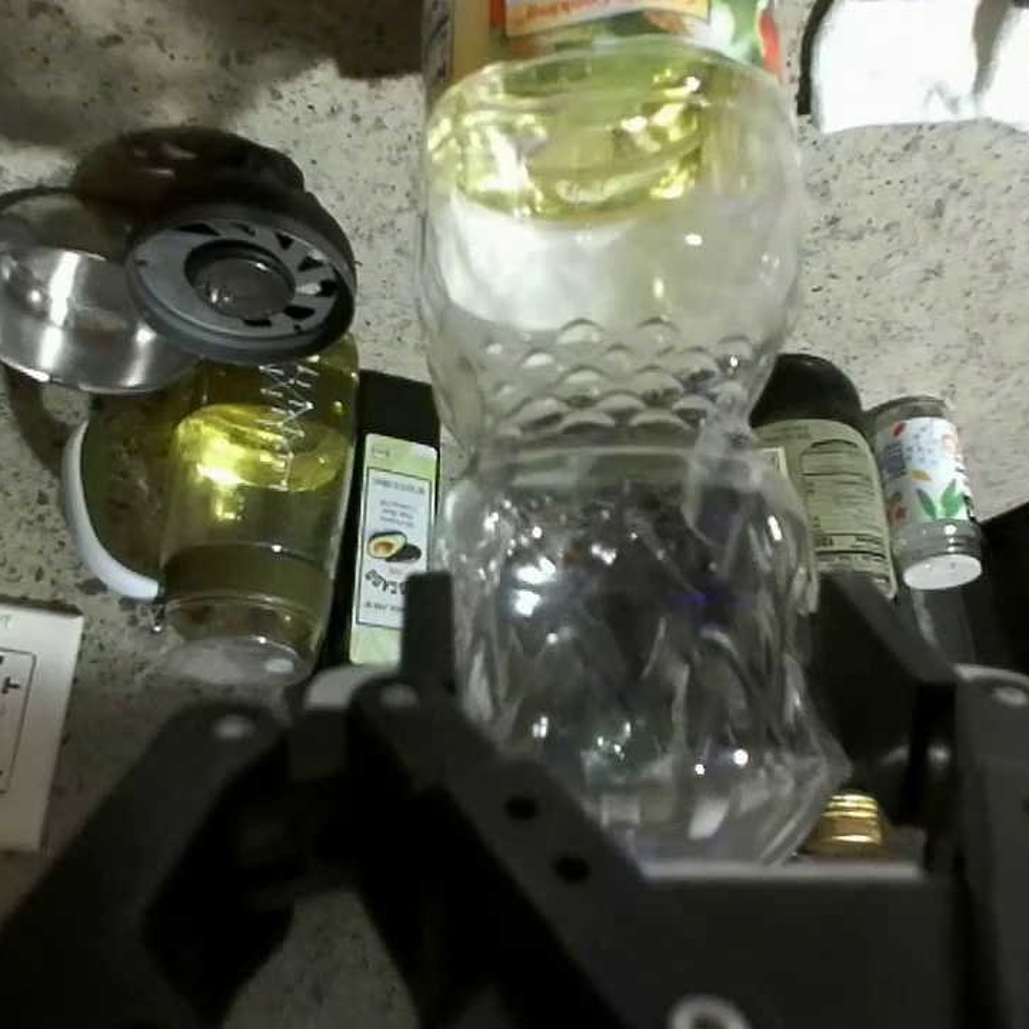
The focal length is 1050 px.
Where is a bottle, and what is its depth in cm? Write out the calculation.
Position in the image: (936, 540)
Edges: (911, 397), (945, 588)
Span in the image = sqrt((945 - 911)**2 + (588 - 397)**2) = 194 px
Real span ~ 11.2 cm
Distance from the camera = focal length * real span / span in the image = 1050 * 11.2 / 194 = 60.6 cm
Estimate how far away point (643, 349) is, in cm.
20.3
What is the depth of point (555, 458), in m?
0.197
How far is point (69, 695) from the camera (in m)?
0.508
